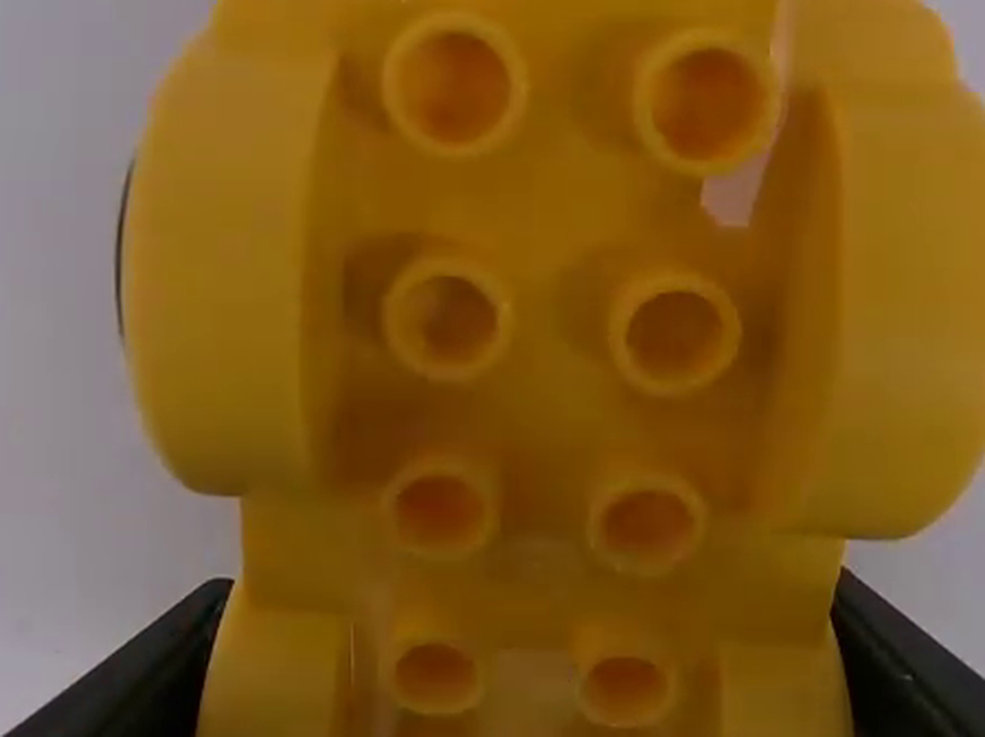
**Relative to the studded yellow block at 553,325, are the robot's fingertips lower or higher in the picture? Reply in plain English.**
In the picture, the robot's fingertips appear lower than the studded yellow block at 553,325.

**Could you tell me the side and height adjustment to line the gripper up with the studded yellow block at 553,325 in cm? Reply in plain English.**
0.2 centimetres to the right and 4.2 centimetres up, then it's aligned.

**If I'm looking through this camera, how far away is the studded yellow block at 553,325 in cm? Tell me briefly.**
Around 6.6 centimetres.

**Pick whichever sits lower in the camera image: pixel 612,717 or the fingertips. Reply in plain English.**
Pixel 612,717 is lower in the camera image.

